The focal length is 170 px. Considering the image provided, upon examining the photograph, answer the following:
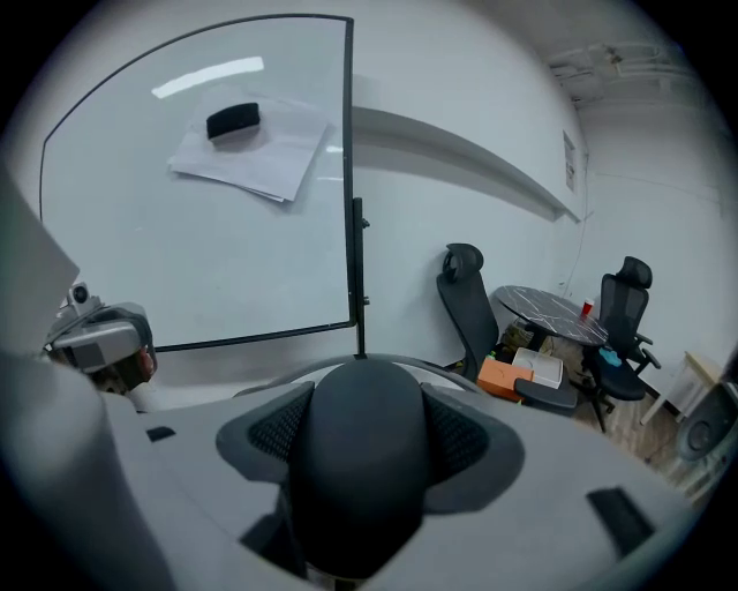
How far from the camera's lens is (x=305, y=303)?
0.416 metres

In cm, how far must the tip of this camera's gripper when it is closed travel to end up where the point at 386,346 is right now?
90.5

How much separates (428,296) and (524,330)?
1.179m

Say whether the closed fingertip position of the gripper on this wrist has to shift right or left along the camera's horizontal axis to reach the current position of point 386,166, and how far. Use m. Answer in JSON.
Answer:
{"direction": "right", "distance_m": 0.084}

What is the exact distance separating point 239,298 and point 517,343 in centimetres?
194.9

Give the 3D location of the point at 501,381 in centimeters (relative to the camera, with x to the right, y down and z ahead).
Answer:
(57.3, 34.8, 60.4)

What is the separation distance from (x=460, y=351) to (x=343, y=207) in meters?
1.338

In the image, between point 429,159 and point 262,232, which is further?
point 429,159

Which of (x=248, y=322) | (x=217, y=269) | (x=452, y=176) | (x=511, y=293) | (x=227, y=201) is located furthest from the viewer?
(x=511, y=293)

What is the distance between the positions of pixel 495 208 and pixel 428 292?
0.679 metres

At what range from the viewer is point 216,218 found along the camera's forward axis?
27.4 centimetres

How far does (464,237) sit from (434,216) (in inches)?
9.32

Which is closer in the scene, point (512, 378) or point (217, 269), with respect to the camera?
point (217, 269)

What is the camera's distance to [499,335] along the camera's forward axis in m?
1.410

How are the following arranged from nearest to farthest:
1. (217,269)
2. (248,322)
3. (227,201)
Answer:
1. (227,201)
2. (217,269)
3. (248,322)

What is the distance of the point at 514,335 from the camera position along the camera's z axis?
1.321 m

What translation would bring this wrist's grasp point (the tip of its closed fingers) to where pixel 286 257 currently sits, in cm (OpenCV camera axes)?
(-17.3, -14.8, 25.3)

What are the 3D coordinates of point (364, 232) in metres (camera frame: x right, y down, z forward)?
(-0.012, -0.280, 0.688)

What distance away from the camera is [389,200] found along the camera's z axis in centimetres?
66.5

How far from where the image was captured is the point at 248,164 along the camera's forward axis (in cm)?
25.2

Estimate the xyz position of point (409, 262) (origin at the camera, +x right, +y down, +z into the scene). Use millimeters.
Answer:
(201, -182, 810)

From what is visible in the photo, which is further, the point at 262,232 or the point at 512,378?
the point at 512,378

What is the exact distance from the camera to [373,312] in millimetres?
853

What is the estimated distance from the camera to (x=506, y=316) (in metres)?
1.313

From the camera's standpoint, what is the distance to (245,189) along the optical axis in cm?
27.4

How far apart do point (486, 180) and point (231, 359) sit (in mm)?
1614

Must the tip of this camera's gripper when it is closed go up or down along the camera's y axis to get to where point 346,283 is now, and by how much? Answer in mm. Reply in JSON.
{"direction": "up", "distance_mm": 96}
